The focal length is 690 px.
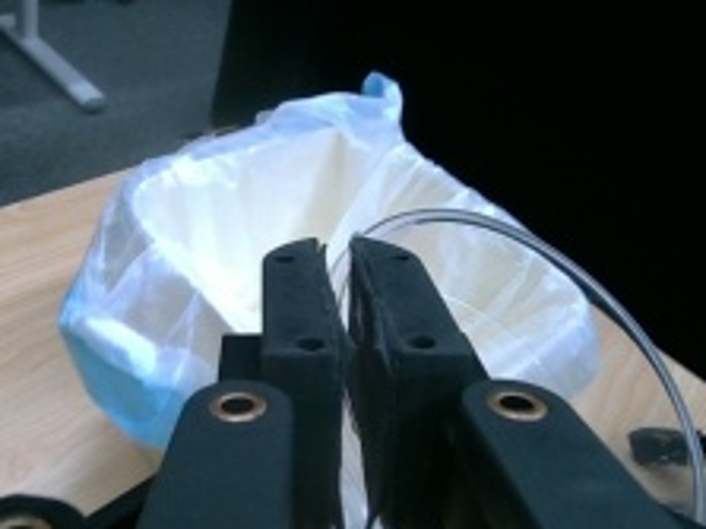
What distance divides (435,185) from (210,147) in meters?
0.115

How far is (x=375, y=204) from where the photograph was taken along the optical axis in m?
0.360

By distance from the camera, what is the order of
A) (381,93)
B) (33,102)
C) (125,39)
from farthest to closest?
(125,39) > (33,102) > (381,93)

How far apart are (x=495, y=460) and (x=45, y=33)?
2158 millimetres

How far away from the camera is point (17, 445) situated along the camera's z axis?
0.324 metres

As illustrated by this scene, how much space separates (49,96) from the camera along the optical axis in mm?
1667

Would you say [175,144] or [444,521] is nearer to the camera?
[444,521]

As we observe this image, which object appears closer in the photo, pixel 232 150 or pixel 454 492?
pixel 454 492

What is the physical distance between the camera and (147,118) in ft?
5.666

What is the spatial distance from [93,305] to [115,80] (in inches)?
68.83

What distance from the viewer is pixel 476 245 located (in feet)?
1.102

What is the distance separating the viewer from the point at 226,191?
307 millimetres

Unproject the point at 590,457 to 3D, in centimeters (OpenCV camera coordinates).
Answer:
(2.2, 1.8, 6.7)

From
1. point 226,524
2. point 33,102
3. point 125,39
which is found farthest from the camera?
point 125,39

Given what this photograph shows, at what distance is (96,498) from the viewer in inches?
12.53

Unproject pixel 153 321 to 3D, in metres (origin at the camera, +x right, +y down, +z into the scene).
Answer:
(-0.073, 0.021, 0.243)

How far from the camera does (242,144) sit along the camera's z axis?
1.030 feet

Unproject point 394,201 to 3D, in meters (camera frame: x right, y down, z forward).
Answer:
(0.020, -0.033, 0.358)

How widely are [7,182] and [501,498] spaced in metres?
1.532

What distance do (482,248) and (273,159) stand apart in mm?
108

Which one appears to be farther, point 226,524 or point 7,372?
point 7,372

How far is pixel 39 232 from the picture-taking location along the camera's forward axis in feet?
1.416

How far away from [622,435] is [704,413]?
84mm
